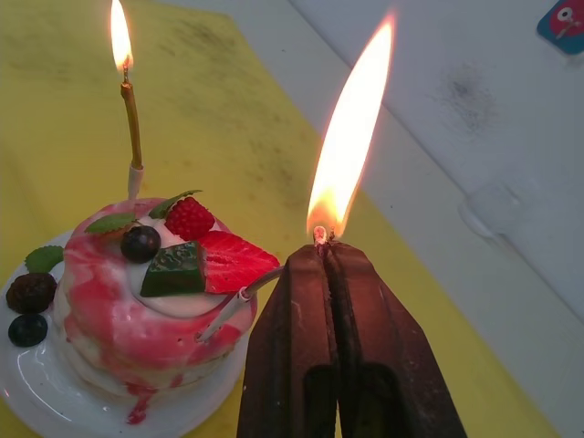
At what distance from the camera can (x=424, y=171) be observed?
477mm

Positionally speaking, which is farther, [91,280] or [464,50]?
[464,50]

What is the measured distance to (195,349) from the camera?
13.8 cm

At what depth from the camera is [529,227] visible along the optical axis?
0.488 m

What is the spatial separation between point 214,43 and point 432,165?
0.336 meters

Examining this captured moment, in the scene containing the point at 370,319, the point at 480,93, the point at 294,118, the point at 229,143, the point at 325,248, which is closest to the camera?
the point at 370,319

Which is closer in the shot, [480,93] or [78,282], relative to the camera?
[78,282]

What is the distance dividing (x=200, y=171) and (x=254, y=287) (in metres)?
0.186

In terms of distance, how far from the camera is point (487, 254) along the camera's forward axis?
1.414 ft

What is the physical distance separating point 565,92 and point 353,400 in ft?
1.786

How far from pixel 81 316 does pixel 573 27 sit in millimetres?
585

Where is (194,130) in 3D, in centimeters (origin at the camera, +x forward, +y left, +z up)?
(32.3, 8.6, 8.0)

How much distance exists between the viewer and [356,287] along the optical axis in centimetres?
7.3

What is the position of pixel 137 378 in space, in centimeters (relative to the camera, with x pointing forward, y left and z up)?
(13.9, 6.0, -6.3)

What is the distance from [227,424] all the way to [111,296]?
4.09 inches

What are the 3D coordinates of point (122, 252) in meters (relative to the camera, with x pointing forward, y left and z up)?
(0.137, 0.065, -0.013)

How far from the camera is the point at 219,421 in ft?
0.614

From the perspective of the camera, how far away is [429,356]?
6.4 cm

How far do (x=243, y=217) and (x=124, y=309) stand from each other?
0.159m

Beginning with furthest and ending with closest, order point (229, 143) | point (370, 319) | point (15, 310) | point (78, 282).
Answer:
point (229, 143)
point (15, 310)
point (78, 282)
point (370, 319)

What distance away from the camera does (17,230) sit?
19.2 cm

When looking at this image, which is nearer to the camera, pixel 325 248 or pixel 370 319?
pixel 370 319

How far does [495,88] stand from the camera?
496 mm
